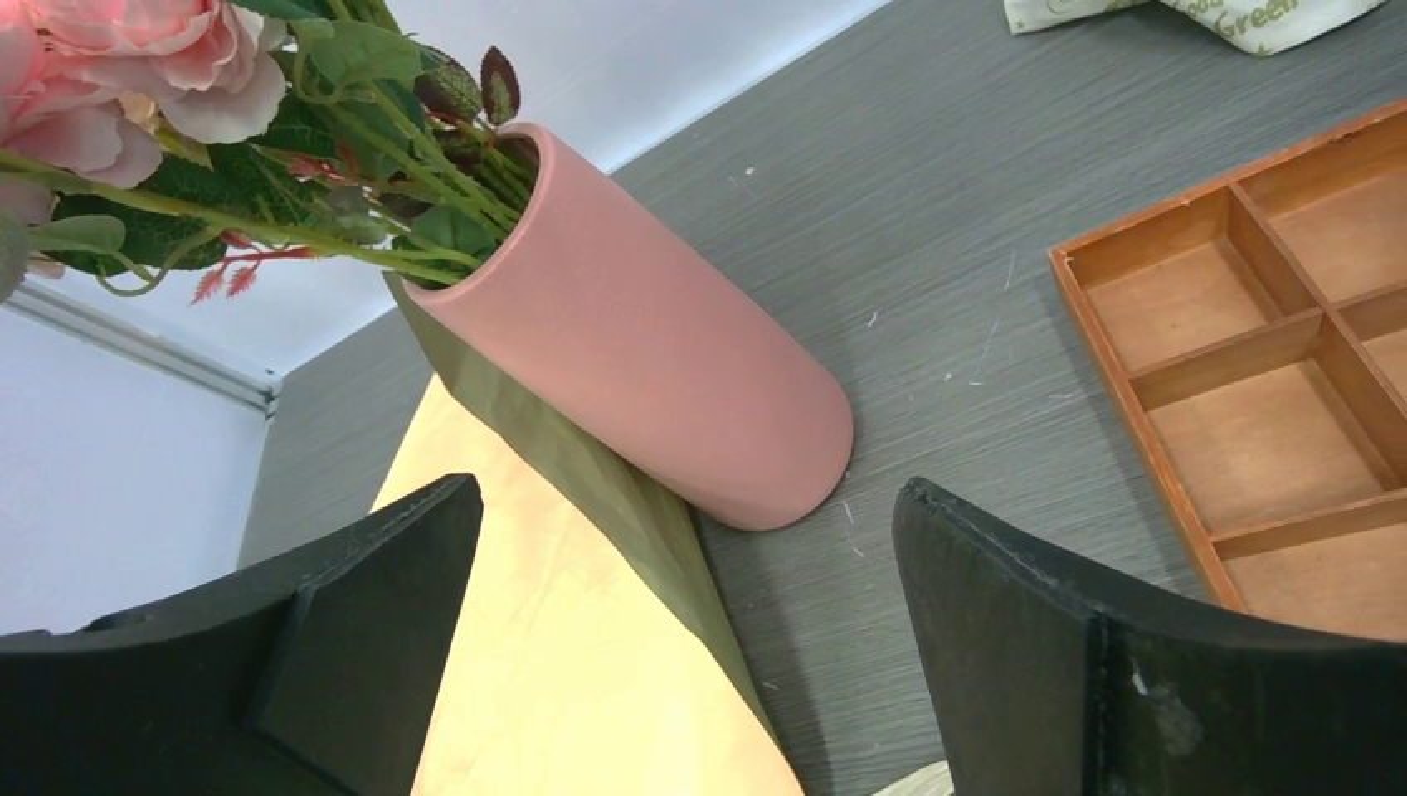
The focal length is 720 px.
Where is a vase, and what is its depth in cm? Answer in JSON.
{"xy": [598, 310], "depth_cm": 29.3}
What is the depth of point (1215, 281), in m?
0.379
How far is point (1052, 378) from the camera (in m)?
0.412
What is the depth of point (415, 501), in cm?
12.5
